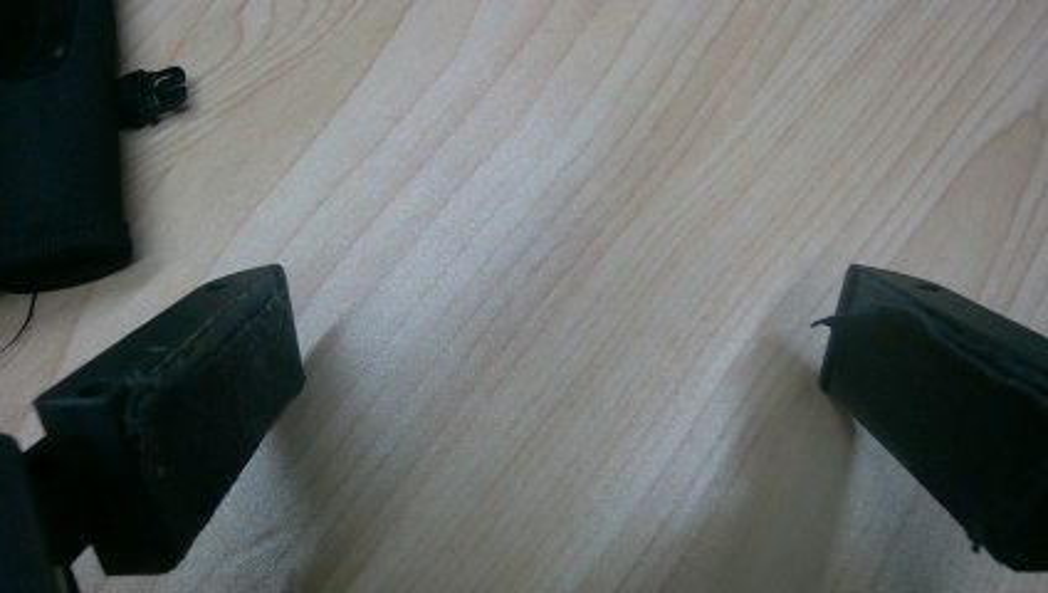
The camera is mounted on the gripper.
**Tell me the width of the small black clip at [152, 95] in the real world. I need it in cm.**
1.3cm

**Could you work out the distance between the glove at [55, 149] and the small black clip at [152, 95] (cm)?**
2.2cm

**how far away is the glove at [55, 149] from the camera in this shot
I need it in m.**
0.101m

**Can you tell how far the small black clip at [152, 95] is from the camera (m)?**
0.115m

